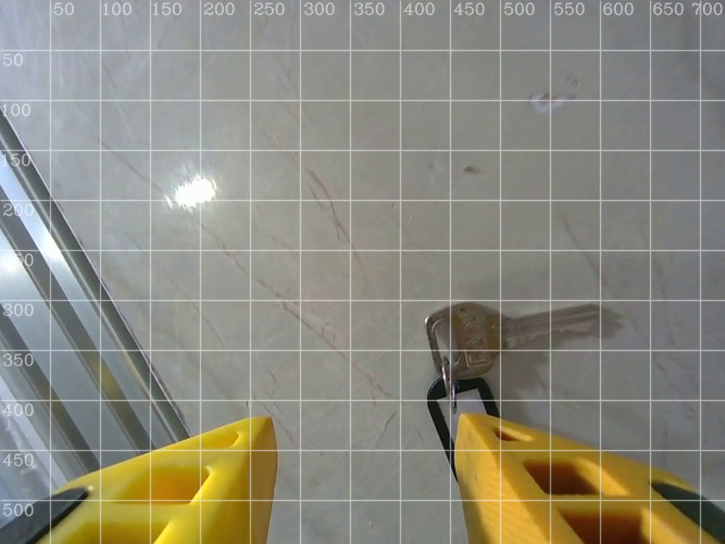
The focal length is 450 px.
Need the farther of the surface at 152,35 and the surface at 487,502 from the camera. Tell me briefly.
I'd go with the surface at 152,35.
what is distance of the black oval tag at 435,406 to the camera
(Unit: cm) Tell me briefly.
15.3 cm.
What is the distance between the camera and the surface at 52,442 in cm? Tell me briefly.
About 18.9 cm from the camera.
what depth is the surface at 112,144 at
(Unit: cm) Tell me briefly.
Somewhere near 15.1 cm.
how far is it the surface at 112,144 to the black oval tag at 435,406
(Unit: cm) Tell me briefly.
Around 14.2 cm, point to point.
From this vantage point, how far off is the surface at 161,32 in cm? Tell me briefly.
Approximately 13.9 cm.
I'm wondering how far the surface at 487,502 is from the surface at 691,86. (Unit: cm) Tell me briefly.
About 12.0 cm, straight-line.
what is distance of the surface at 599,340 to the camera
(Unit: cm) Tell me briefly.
About 13.8 cm from the camera.
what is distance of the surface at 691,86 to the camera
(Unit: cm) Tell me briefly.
Maybe 11.8 cm.
